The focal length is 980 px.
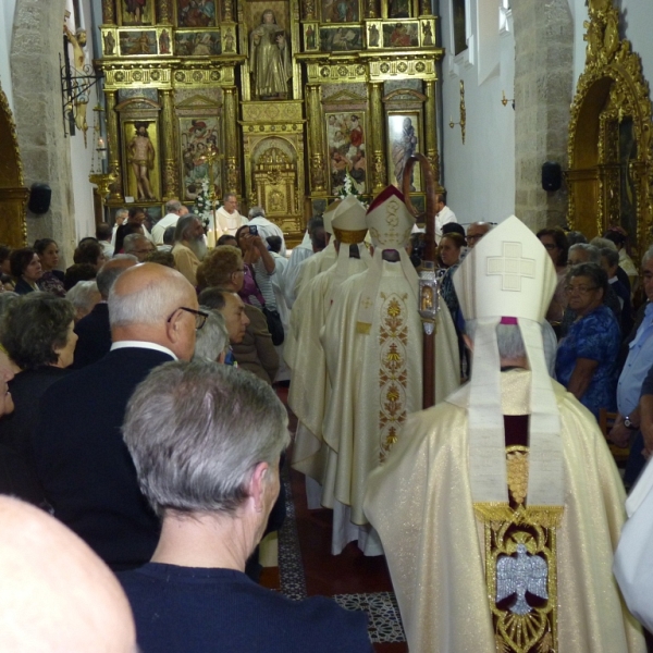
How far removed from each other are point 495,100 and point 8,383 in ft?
42.9

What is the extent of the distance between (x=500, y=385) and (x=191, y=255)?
17.1 feet

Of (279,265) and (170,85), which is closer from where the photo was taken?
(279,265)

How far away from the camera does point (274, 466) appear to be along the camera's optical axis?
1.73m

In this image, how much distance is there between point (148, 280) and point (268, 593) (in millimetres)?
1468

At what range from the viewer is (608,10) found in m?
9.17

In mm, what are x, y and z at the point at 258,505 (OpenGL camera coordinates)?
(-117, -309, -1685)

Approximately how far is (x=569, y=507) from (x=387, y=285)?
2552mm

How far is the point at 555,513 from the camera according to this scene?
9.70 ft

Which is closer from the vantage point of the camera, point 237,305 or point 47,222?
point 237,305

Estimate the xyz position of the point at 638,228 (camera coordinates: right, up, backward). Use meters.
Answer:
(2.86, 0.90, -8.95)

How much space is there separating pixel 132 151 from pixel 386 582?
615 inches

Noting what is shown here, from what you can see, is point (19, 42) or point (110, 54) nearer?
point (19, 42)

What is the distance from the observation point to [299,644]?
60.6 inches

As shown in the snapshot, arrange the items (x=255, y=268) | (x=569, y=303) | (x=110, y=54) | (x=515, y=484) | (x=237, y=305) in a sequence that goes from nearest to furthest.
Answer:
(x=515, y=484)
(x=237, y=305)
(x=569, y=303)
(x=255, y=268)
(x=110, y=54)

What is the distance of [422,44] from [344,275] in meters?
14.3

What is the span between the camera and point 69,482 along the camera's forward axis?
101 inches

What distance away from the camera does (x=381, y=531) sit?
3.10 m

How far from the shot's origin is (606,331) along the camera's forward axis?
5.20m

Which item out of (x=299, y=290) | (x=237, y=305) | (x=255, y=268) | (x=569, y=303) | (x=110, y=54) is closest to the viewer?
(x=237, y=305)

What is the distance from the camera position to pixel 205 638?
1511 mm

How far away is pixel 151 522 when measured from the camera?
2.52m

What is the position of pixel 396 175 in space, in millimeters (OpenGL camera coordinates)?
(1424, 3057, -19797)
